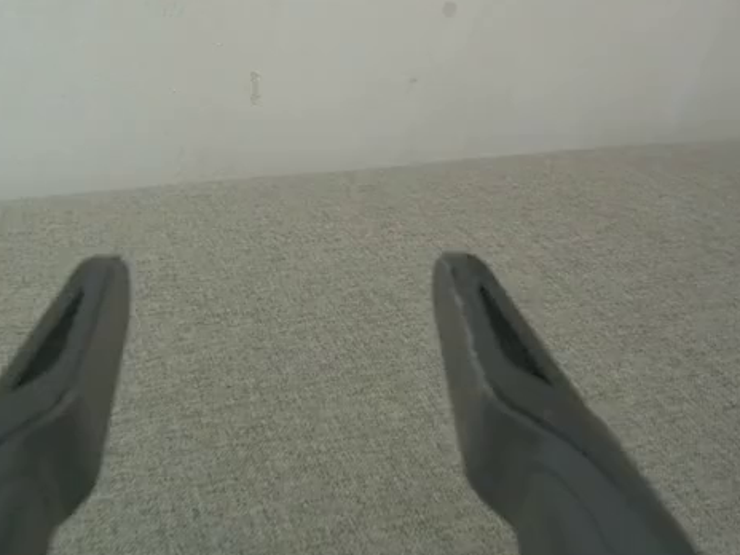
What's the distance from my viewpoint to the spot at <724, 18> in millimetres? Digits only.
531
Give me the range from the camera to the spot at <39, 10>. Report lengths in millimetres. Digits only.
382
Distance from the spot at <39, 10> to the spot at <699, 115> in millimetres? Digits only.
453
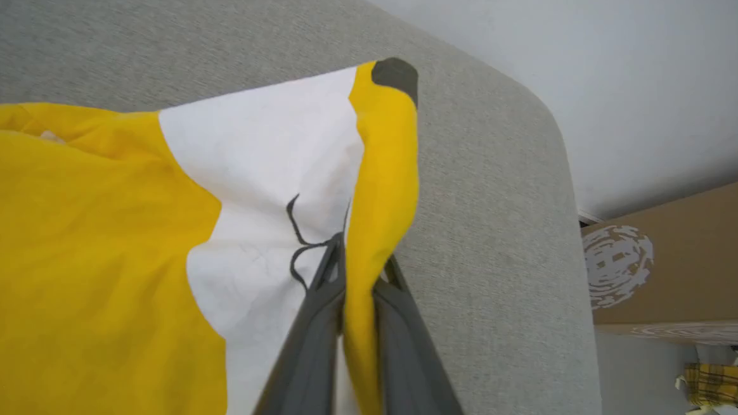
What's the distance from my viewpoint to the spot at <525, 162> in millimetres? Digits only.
309
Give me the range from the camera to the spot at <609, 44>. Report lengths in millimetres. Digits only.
409
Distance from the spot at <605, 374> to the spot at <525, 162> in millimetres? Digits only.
691
